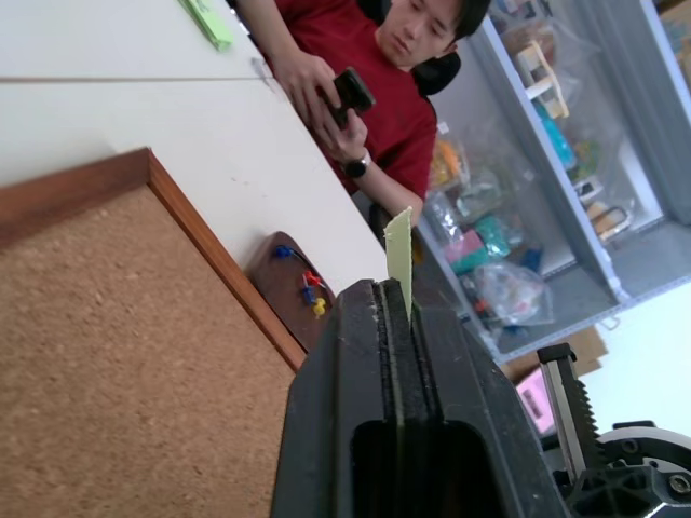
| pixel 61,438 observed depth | 12.5 centimeters |
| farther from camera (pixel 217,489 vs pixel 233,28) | pixel 233,28 |
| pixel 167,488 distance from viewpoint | 14.7 centimeters |
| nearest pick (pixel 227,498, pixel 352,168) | pixel 227,498 |
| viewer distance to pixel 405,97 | 91.7 centimeters |
